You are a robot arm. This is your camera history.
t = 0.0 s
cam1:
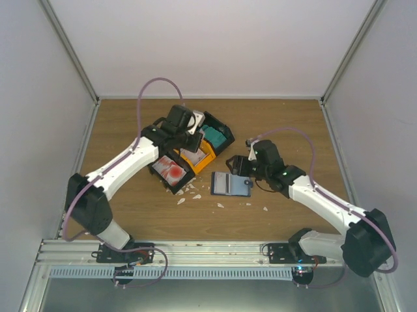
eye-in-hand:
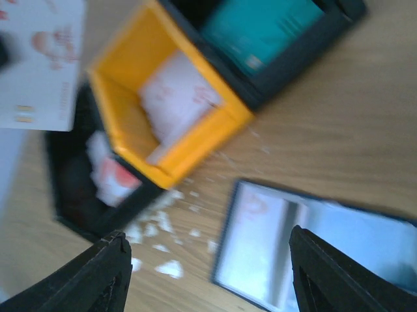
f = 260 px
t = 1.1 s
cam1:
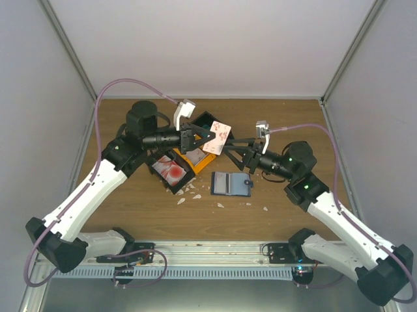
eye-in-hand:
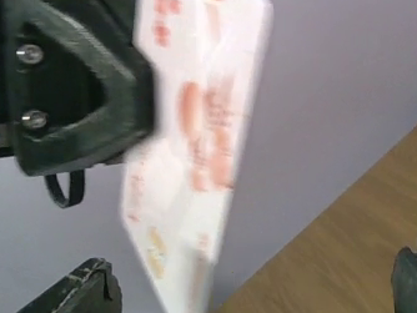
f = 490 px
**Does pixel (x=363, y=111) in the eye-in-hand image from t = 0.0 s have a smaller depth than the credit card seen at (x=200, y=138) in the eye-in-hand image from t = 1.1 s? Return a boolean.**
false

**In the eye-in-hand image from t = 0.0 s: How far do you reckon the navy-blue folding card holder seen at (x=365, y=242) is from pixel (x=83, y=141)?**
approx. 15 inches

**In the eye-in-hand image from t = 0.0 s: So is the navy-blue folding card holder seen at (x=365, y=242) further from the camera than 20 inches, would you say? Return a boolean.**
false

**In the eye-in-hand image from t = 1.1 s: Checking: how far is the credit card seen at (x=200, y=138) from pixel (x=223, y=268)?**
approx. 29 inches

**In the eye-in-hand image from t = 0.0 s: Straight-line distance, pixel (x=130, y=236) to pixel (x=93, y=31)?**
approx. 17 inches

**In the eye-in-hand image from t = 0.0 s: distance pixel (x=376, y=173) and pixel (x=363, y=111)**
approx. 2 inches

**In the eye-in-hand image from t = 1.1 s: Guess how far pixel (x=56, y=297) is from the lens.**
approx. 3 inches

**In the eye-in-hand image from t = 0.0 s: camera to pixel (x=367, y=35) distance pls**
approx. 9 inches

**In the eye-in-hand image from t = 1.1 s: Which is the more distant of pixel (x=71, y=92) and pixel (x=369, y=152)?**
pixel (x=369, y=152)

